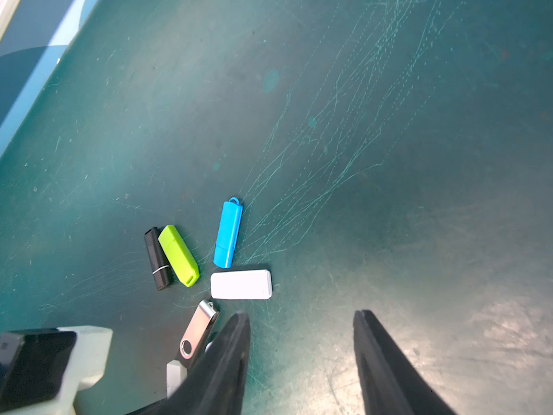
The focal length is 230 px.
> i need the depth for the spot at pixel 244,267
Reply in plain English.
Roughly 20.3 cm from the viewpoint.
> Tell which is farther away: the spot at pixel 306,397 or the spot at pixel 456,309. Reply in plain English.
The spot at pixel 306,397 is deeper.
> Does the spot at pixel 475,140 appear deeper in the image than the spot at pixel 188,316?
No
> Judge whether the spot at pixel 216,201 lies more than 50 cm away from the camera.
No
> What is the depth value of the spot at pixel 166,120? Reply in plain English.
The depth is 26.2 cm.
